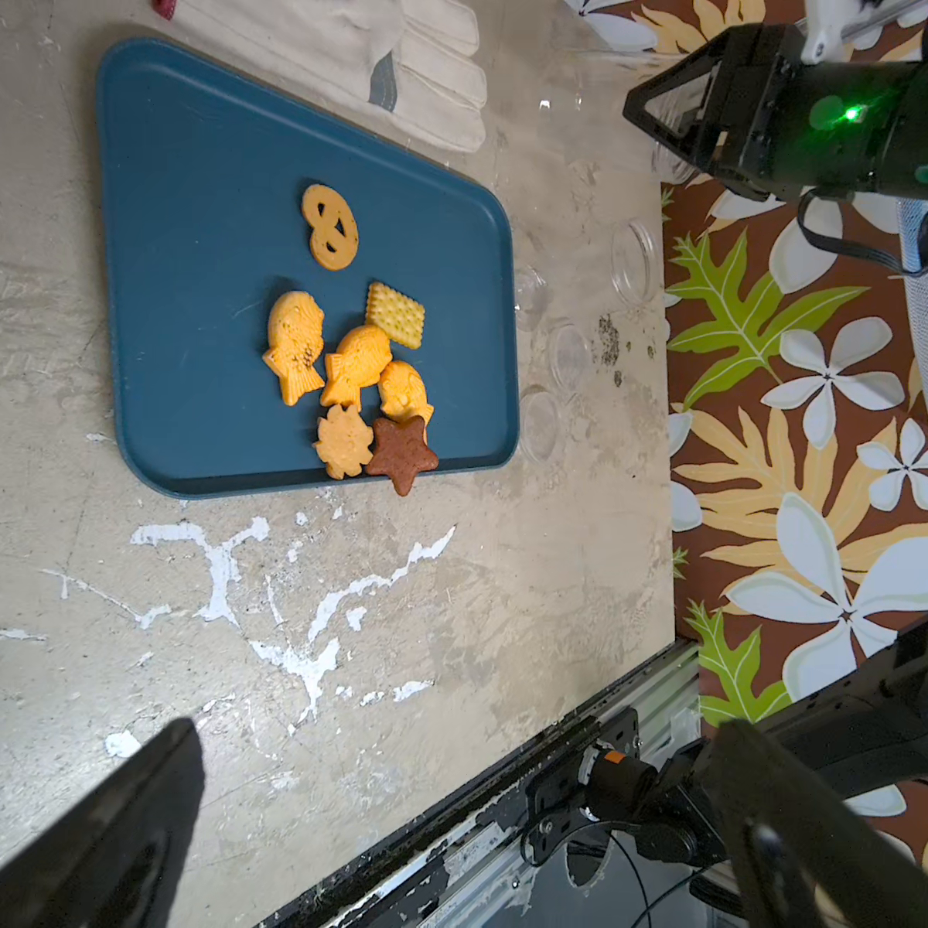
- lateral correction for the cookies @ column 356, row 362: left by 3in
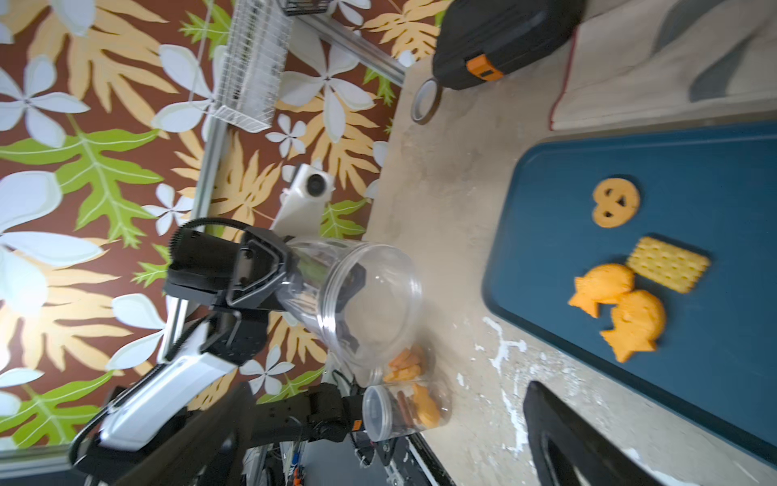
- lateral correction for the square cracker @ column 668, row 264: right by 10in
